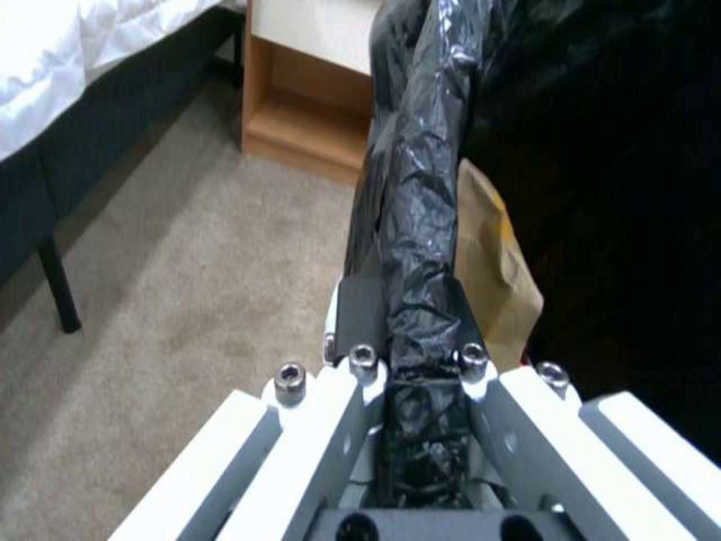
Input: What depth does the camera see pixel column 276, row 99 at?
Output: 1.215 metres
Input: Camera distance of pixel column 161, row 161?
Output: 0.969 metres
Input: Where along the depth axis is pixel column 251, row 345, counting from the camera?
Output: 0.719 metres
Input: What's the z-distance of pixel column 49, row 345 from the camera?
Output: 0.614 metres
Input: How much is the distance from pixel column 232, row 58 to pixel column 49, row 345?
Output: 1.013 metres
